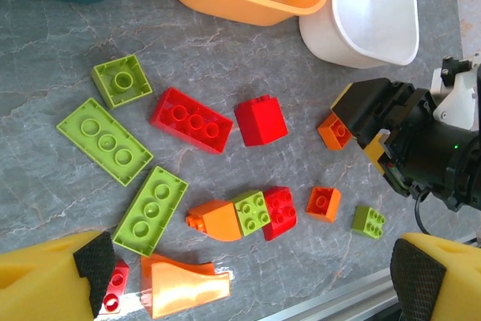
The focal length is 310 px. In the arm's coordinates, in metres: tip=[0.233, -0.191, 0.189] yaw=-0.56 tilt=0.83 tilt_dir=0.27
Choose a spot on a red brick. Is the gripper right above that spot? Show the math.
Red brick: pixel (117, 289)
Going straight down, the gripper lands at: (117, 202)
Error right in the image: about -0.002 m
Error up in the image: about -0.059 m
Image right, in the arm's axes = (cos(yaw), sin(yaw)) = (cos(-0.56), sin(-0.56)) = (0.847, -0.531)
Image up, in the arm's axes = (-sin(yaw), cos(yaw)) = (0.531, 0.847)
Move = error right * image right + error up * image up = -0.002 * (0.847, -0.531) + (-0.059) * (0.531, 0.847) = (-0.033, -0.049) m
New position = tip + move = (0.233, -0.191) + (-0.033, -0.049) = (0.200, -0.240) m
Length of the move = sqrt((-0.033)^2 + (-0.049)^2) = 0.059 m
Lined up (within 0.02 m)? 0.059 >= 0.02, so no
